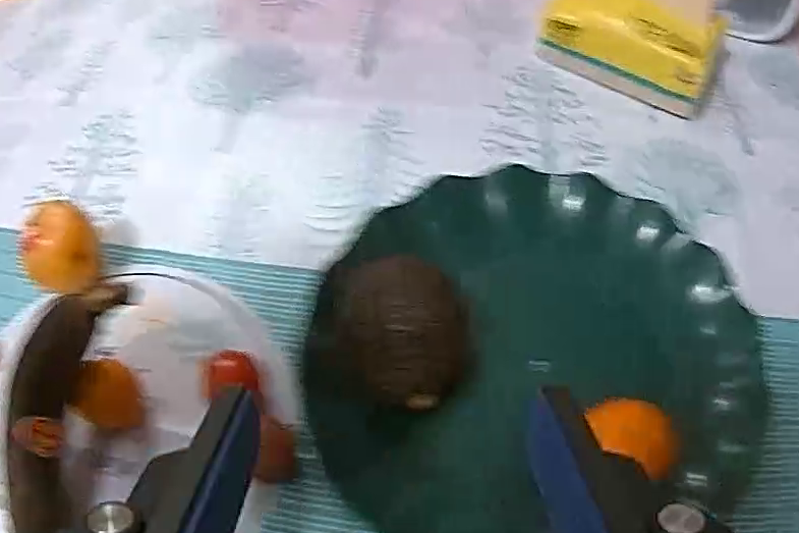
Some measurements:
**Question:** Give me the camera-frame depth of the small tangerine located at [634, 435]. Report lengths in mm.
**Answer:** 247 millimeters

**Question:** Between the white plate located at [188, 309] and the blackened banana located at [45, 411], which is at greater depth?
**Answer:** the white plate

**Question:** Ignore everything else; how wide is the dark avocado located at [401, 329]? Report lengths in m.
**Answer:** 0.059 meters

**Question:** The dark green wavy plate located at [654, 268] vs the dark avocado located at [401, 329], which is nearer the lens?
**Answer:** the dark avocado

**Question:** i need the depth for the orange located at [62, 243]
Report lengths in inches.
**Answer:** 12.6 inches

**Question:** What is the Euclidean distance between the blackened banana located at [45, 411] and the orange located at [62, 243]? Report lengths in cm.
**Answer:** 10.7 centimeters

